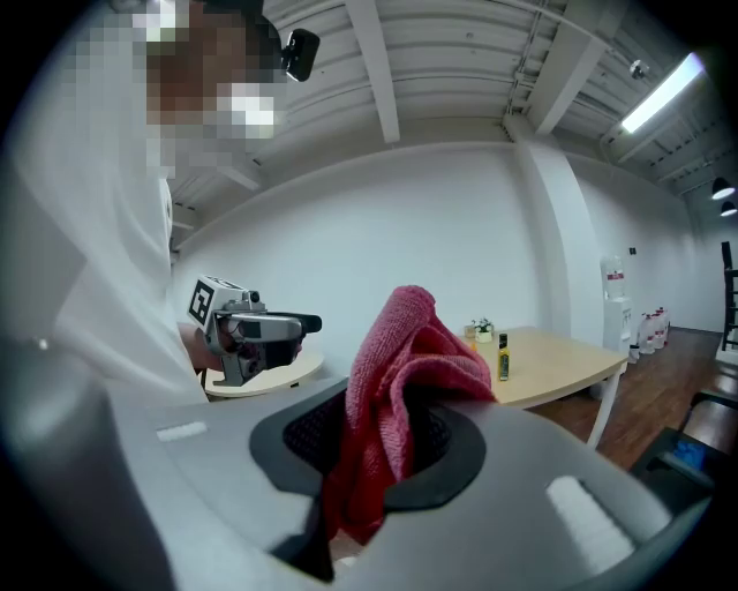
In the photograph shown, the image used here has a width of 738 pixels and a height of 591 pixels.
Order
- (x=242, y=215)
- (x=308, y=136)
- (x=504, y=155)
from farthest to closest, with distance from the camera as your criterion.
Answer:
(x=242, y=215) → (x=308, y=136) → (x=504, y=155)

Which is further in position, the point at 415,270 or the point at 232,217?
the point at 232,217

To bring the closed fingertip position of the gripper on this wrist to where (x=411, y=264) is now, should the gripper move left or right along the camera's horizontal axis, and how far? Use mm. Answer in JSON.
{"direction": "right", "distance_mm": 364}

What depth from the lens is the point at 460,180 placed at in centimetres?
136.2

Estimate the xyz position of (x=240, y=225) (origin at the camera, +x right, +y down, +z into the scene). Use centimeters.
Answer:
(-181.0, -93.7, 201.8)

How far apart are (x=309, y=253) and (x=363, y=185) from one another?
888mm

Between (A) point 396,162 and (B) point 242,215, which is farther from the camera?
(B) point 242,215

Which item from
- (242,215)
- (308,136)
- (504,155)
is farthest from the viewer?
(242,215)

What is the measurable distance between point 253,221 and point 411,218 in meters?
1.99

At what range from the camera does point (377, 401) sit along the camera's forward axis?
8.4 cm

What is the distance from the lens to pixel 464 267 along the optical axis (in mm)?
1368

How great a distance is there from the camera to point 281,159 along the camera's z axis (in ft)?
5.68

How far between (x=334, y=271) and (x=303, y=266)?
1.219 ft

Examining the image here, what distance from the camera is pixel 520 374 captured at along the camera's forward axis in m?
0.58

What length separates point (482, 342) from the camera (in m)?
1.08

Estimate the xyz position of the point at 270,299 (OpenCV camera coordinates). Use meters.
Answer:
(-1.149, 0.079, 1.849)

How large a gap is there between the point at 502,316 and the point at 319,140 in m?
2.58

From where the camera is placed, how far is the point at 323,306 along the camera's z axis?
1677mm

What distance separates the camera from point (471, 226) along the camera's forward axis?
134.9cm

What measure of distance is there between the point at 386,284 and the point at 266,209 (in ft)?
5.87

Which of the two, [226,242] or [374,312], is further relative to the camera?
[226,242]

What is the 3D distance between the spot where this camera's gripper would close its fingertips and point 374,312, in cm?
145.1

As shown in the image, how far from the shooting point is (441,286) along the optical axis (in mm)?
1416

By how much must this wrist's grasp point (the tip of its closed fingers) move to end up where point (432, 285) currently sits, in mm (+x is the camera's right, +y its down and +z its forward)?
(543, -113, 1327)

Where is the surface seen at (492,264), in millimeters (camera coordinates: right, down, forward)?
(1054, -238, 1305)

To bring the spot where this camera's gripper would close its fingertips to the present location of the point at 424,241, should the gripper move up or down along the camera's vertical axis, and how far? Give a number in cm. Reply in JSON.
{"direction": "up", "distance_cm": 49.7}

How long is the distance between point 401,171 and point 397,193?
0.26 m
